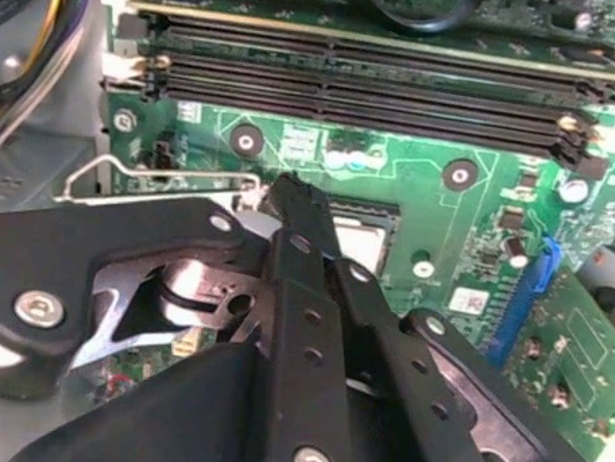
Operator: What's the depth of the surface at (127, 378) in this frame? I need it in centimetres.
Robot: The surface at (127, 378) sits about 24.3 centimetres away.
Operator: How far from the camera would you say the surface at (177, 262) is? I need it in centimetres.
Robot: It's about 10.5 centimetres away.
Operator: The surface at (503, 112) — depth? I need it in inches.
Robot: It's about 7.0 inches away.
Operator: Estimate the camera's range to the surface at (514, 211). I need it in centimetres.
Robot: That's 19.9 centimetres.
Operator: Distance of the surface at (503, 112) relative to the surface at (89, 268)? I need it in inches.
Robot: They're about 5.7 inches apart.
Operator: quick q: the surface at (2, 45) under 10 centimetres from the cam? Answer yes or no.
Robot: No
